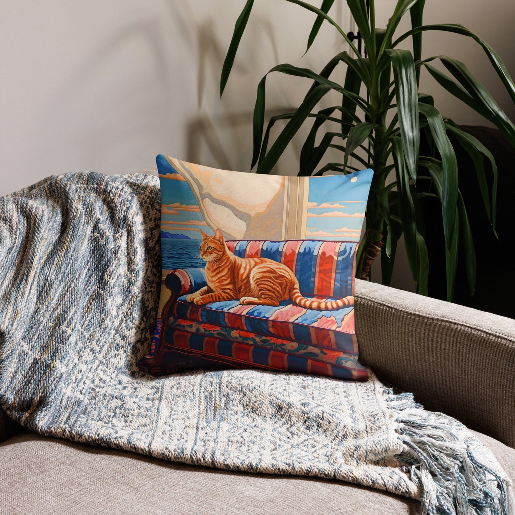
> Is the square pillow at pixel [257, 270] more than 0.3 m wide, edge to edge?
yes
> camera to the green leaf at pixel [446, 167] distance pls
[metres]
1.59 m
> Measure the square pillow at pixel [257, 270] to the green leaf at pixel [446, 167], straight line. [metres]
0.51 m
